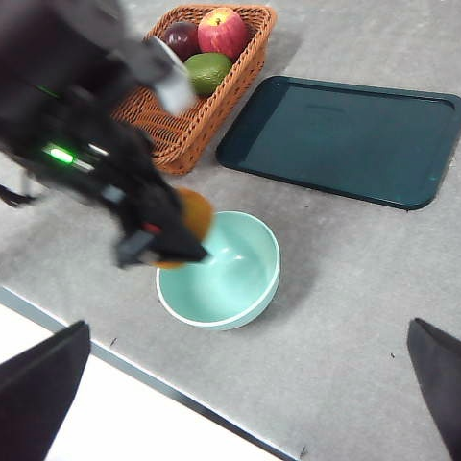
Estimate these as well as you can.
Q: How much length does the dark tray have?
A: 1.5 in
B: 10.6 in
C: 5.5 in
D: 2.9 in
A: B
